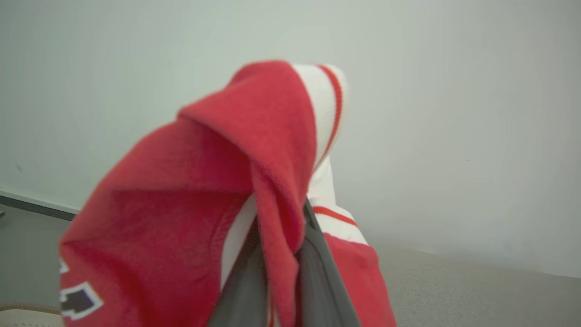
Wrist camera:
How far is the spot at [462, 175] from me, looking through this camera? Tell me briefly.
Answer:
61.0cm from the camera.
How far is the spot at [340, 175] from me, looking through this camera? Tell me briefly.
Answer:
64.5cm from the camera.
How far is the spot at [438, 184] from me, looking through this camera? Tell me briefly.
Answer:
62.7cm from the camera.
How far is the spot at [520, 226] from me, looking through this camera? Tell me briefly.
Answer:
64.9cm from the camera.
